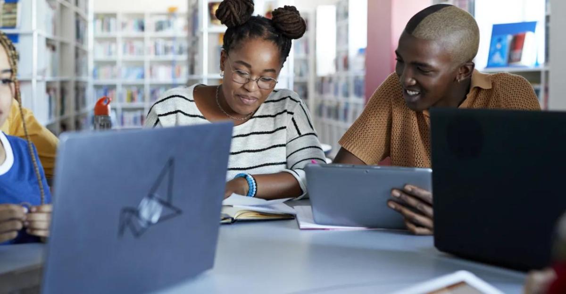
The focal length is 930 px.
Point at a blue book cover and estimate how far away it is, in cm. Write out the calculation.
Position in the image: (505, 42)
Edges: (487, 67), (527, 21)
Size in pixels = sqrt((527 - 487)**2 + (67 - 21)**2) = 61 px
True size ~ 27.9 cm
Depth = focal length * true size / size in pixels = 930 * 27.9 / 61 = 425.4 cm
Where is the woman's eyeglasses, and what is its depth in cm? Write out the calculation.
Position in the image: (247, 78)
Edges: (230, 70), (274, 86)
Size in pixels = sqrt((274 - 230)**2 + (86 - 70)**2) = 47 px
True size ~ 12.8 cm
Depth = focal length * true size / size in pixels = 930 * 12.8 / 47 = 253.3 cm
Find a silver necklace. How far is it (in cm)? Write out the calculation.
Position in the image: (226, 113)
Edges: (216, 98), (245, 119)
Size in pixels = sqrt((245 - 216)**2 + (119 - 98)**2) = 36 px
True size ~ 10.6 cm
Depth = focal length * true size / size in pixels = 930 * 10.6 / 36 = 273.8 cm
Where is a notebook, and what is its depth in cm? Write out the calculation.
Position in the image: (254, 209)
Edges: (221, 209), (294, 209)
Size in pixels = 294 - 221 = 73 px
True size ~ 17.1 cm
Depth = focal length * true size / size in pixels = 930 * 17.1 / 73 = 217.8 cm
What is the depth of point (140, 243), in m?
1.62
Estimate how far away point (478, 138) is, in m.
1.77
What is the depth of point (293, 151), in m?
2.68
